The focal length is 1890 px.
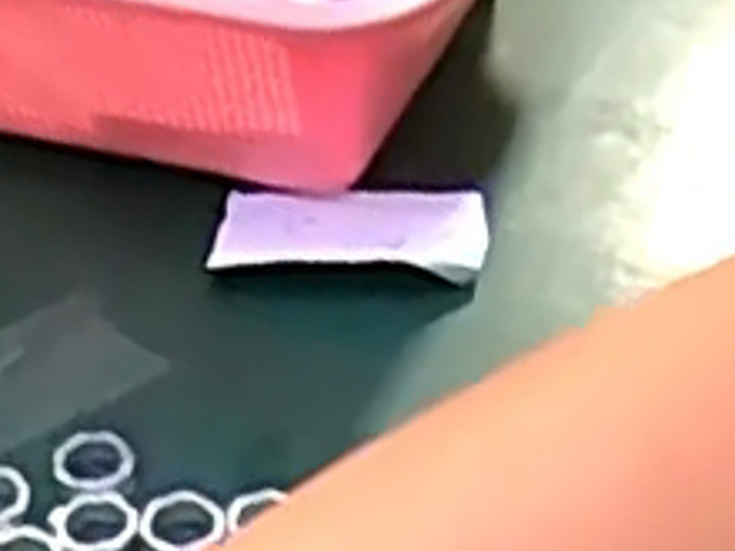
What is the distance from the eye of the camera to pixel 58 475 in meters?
0.462

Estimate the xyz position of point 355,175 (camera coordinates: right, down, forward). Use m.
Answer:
(-0.004, -0.030, 0.561)

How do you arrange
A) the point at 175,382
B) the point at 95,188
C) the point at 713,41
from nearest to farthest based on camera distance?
the point at 175,382
the point at 95,188
the point at 713,41

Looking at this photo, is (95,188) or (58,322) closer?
(58,322)

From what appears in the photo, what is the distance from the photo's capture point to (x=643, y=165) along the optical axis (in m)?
0.594

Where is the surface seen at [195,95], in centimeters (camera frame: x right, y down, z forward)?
(-4.8, -5.1, 53.1)

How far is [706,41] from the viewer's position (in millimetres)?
633

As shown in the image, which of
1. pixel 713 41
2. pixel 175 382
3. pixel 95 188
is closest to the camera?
pixel 175 382

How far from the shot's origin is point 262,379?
50.2cm

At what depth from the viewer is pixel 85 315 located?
521mm

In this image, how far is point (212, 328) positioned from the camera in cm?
51.5

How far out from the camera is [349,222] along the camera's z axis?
1.783 ft

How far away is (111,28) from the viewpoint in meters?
0.515

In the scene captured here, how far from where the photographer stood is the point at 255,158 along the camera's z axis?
21.78 inches

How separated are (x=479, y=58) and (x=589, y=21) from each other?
4.9cm

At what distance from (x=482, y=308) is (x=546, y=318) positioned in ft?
0.065

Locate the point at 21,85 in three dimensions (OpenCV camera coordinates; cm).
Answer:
(-10.3, -5.7, 55.7)

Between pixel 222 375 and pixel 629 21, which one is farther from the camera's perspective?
pixel 629 21

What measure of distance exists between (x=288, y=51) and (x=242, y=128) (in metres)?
0.043

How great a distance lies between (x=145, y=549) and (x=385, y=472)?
5.32 inches

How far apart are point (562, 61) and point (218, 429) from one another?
0.194 meters

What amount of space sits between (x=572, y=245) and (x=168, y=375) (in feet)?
0.434
